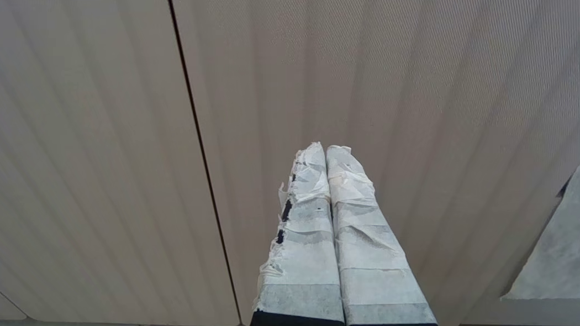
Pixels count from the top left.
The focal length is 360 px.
pixel [22, 117] z-depth: 37 cm.
pixel [77, 300] depth: 63 cm.
camera range to pixel [61, 1]: 29 cm.
farthest of pixel [484, 82] and pixel [148, 254]: Pixel [148, 254].
line length pixel [563, 273] to pixel [77, 300]: 81 cm.
direct distance pixel [61, 1]–pixel [22, 117]: 14 cm.
